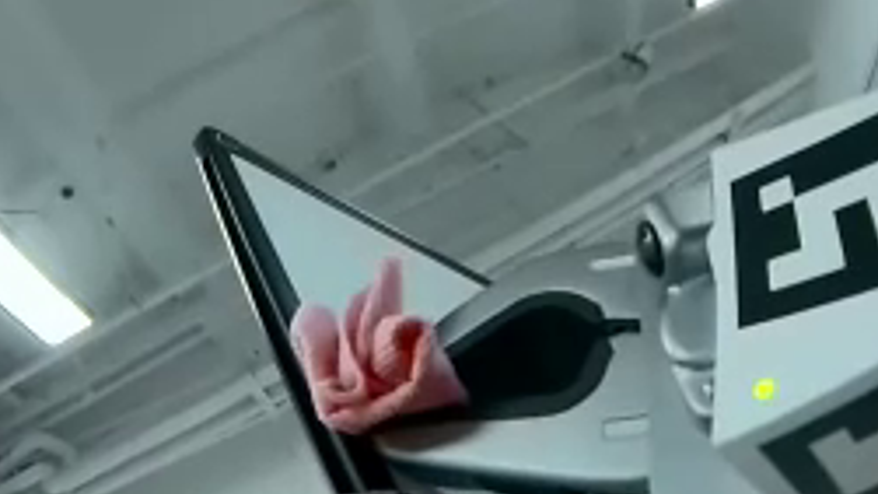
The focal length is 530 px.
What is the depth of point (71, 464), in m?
2.071
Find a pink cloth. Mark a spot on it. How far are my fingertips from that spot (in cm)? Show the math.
Where the fingertips would meet: at (423, 463), depth: about 11.0 cm
Pink cloth: at (379, 369), depth: about 17.8 cm
Forward = object depth - fingertip depth = 17.8 - 11.0 = 6.8 cm
Right of the fingertips: about -1.1 cm
Down from the fingertips: about -0.2 cm
Distance = sqrt(forward^2 + right^2 + down^2) = sqrt(6.8^2 + (-1.1)^2 + (-0.2)^2) = 6.9 cm
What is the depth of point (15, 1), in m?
1.640
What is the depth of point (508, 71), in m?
2.946
